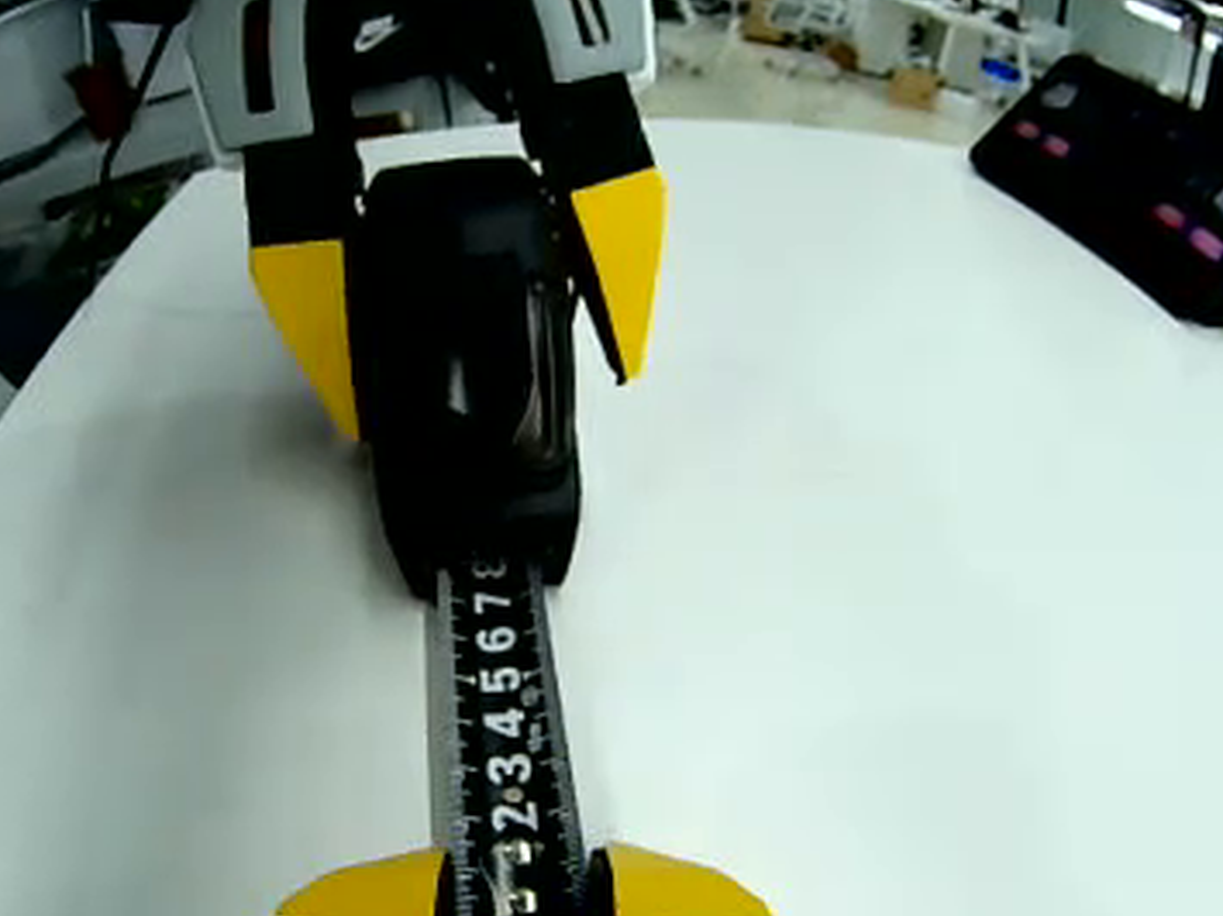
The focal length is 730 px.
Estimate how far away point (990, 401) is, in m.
0.218
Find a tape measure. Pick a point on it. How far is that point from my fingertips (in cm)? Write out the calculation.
Where the fingertips would meet: at (545, 826), depth ≈ 12.5 cm
Tape measure: at (511, 838), depth ≈ 11.8 cm
Ahead = object depth − fingertip depth = 11.8 − 12.5 = -0.7 cm
Right of the fingertips ≈ -0.6 cm
Down from the fingertips ≈ -0.1 cm
Total distance = √(ahead² + right² + down²) = √((-0.7)² + (-0.6)² + (-0.1)²) = 0.9 cm
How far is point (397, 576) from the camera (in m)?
0.177
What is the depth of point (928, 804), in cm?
12.5
